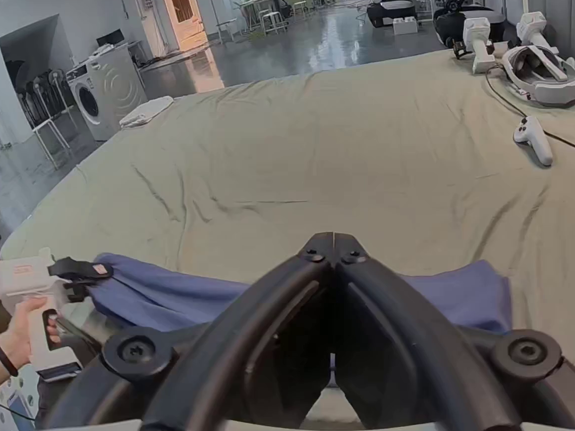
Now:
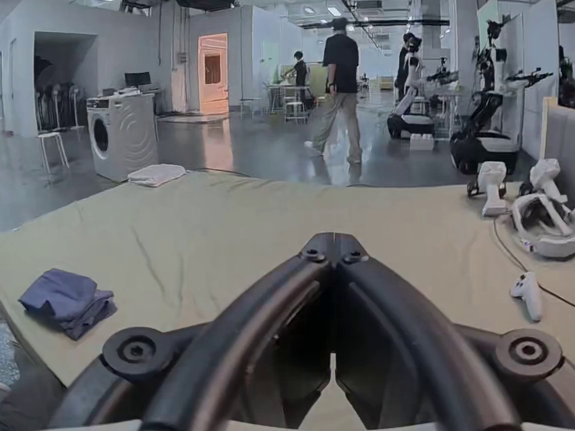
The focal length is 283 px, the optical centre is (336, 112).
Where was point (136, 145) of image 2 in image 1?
[124, 98]
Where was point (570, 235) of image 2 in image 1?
[567, 80]
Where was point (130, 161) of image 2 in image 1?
[123, 116]
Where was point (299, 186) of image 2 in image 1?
[286, 79]
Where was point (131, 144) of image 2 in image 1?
[119, 99]
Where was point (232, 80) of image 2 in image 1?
[204, 10]
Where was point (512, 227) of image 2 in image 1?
[505, 79]
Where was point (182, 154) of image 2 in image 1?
[172, 93]
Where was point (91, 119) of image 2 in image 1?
[75, 91]
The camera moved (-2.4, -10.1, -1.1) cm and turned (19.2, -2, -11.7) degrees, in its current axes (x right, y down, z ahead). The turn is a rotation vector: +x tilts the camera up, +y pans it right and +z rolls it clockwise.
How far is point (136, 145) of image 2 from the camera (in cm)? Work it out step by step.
Same point in image 1: (124, 98)
Lens distortion: too large to triangulate
Estimated depth ~ 236.4 cm
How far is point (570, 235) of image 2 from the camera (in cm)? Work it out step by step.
Same point in image 1: (567, 80)
Lens distortion: too large to triangulate
Estimated depth ~ 53.6 cm
